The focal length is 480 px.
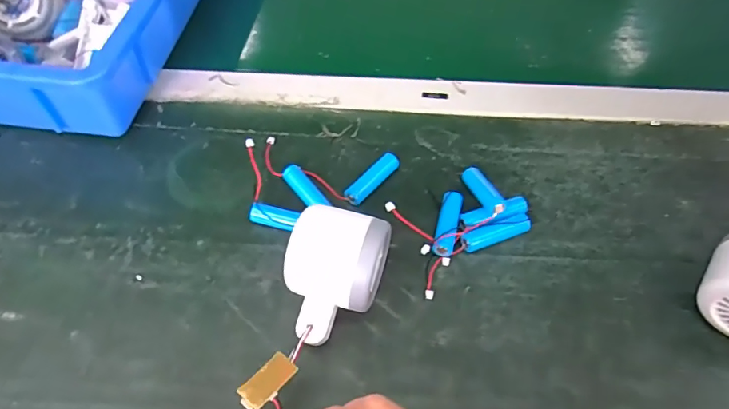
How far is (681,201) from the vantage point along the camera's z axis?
37.0cm

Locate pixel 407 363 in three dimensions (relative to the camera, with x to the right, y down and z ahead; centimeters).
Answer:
(2.6, 9.8, 29.3)

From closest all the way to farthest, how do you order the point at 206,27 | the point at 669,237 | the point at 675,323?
the point at 675,323
the point at 669,237
the point at 206,27

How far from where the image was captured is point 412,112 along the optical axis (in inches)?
16.46

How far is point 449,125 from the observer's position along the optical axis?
41.0 centimetres

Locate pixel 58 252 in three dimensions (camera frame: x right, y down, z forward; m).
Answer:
(-0.213, 0.033, 0.331)

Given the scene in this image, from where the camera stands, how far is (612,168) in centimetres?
38.6

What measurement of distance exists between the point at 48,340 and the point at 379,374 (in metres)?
0.206

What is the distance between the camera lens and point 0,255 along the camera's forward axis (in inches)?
12.89

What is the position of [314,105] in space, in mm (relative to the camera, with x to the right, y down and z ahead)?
(-44, -87, 419)

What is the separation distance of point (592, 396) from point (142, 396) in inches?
10.48

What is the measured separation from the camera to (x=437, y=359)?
29.7 centimetres

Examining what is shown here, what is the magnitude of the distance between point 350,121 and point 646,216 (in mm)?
245

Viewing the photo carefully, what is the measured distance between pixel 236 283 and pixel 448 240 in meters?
0.149

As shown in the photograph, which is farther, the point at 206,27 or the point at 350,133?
the point at 206,27

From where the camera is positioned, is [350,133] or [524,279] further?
[350,133]

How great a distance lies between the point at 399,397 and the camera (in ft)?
0.915

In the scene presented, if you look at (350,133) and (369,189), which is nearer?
(369,189)

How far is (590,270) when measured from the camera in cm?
33.5

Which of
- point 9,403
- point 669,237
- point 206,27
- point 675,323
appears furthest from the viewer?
point 206,27

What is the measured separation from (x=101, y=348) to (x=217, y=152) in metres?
0.164

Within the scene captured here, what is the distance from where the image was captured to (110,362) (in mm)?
291

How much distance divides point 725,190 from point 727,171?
0.022 meters
